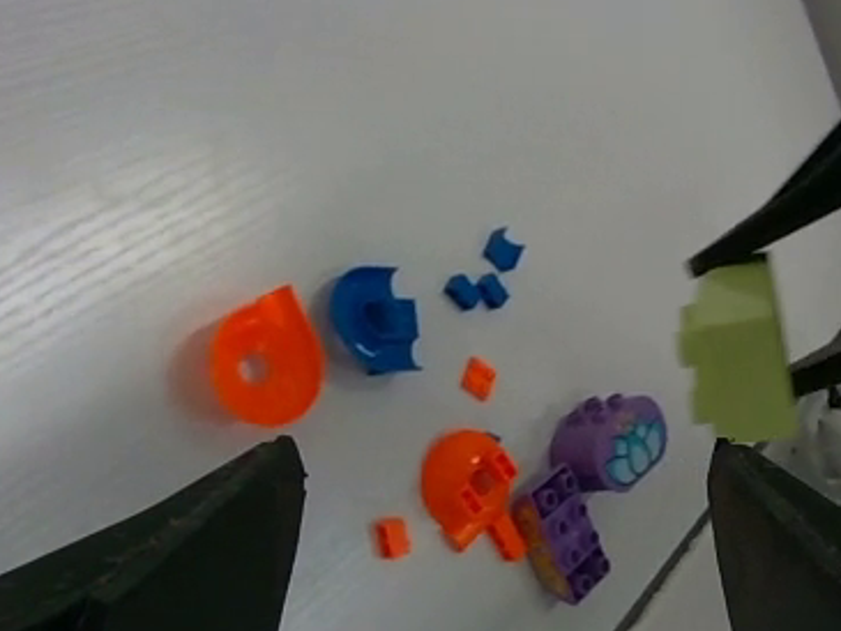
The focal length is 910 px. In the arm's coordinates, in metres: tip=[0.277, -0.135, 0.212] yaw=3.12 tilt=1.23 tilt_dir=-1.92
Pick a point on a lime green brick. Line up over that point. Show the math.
Lime green brick: pixel (729, 344)
Where the gripper would land: (88, 518)
Offset right in the image ~ 0.074 m
Offset up in the image ~ 0.033 m
Image right, in the arm's axes = (cos(yaw), sin(yaw)) = (cos(3.12), sin(3.12)) = (-1.000, 0.022)
Image up, in the arm's axes = (-sin(yaw), cos(yaw)) = (-0.022, -1.000)
Move = offset right * image right + offset up * image up = 0.074 * (-1.000, 0.022) + 0.033 * (-0.022, -1.000) = (-0.075, -0.031) m
Goal = tip + move = (0.277, -0.135) + (-0.075, -0.031) = (0.202, -0.166) m
Distance to move = sqrt((-0.075)**2 + (-0.031)**2) = 0.081 m
Lined up before moving (within 0.02 m)? 0.081 >= 0.02, so no
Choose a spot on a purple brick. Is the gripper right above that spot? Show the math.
Purple brick: pixel (607, 441)
Where the gripper would land: (88, 518)
Offset right in the image ~ 0.233 m
Offset up in the image ~ 0.043 m
Image right, in the arm's axes = (cos(yaw), sin(yaw)) = (cos(3.12), sin(3.12)) = (-1.000, 0.022)
Image up, in the arm's axes = (-sin(yaw), cos(yaw)) = (-0.022, -1.000)
Move = offset right * image right + offset up * image up = 0.233 * (-1.000, 0.022) + 0.043 * (-0.022, -1.000) = (-0.234, -0.038) m
Goal = tip + move = (0.277, -0.135) + (-0.234, -0.038) = (0.043, -0.173) m
Distance to move = sqrt((-0.234)**2 + (-0.038)**2) = 0.237 m
Lined up (within 0.02 m)? 0.237 >= 0.02, so no
